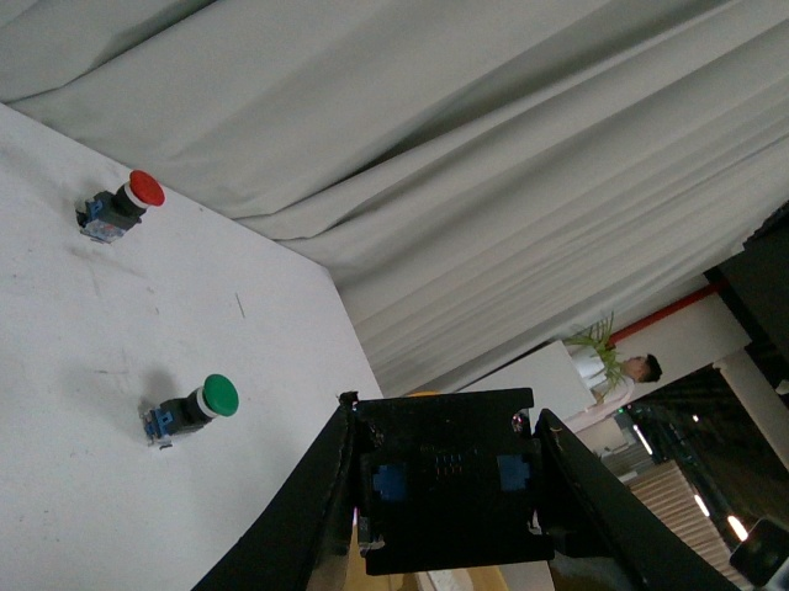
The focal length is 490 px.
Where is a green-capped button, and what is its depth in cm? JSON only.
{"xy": [220, 394], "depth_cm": 40.8}
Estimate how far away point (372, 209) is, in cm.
85.2
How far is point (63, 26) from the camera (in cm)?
39.3
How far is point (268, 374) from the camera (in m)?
0.64
